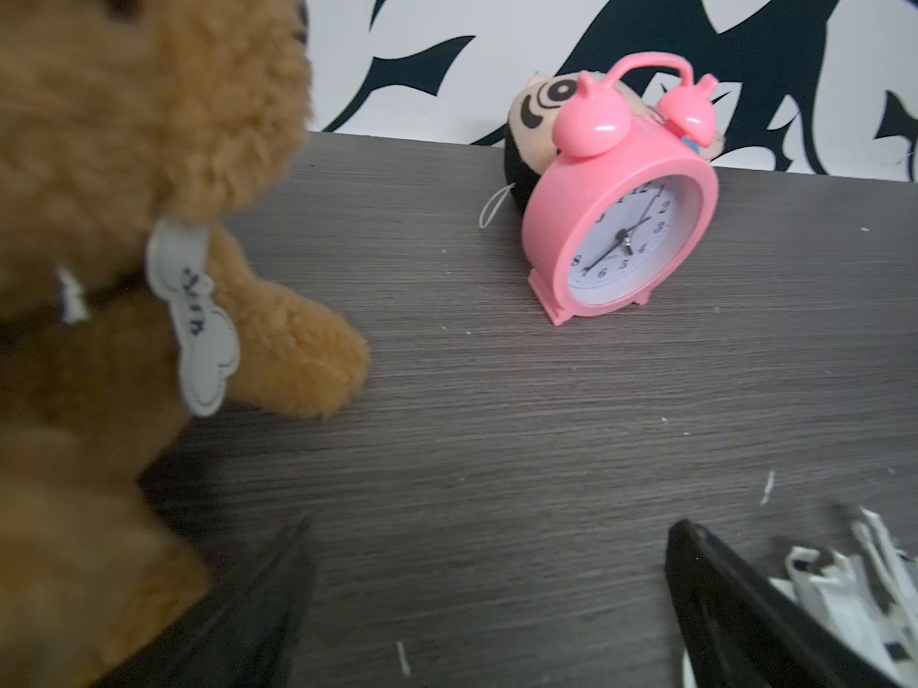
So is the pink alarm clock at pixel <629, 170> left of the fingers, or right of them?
right
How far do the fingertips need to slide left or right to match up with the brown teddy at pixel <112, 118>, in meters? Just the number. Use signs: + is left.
0.06
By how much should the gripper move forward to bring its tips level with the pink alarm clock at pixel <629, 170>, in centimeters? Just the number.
12
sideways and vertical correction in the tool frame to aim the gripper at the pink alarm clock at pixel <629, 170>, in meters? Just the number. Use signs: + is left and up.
[-0.06, 0.07]
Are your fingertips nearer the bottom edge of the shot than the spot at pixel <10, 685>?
no
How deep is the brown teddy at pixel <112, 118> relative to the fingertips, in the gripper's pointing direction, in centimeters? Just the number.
1
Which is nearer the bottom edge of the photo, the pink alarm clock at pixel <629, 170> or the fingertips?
the fingertips
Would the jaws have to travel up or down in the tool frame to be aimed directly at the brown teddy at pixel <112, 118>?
up
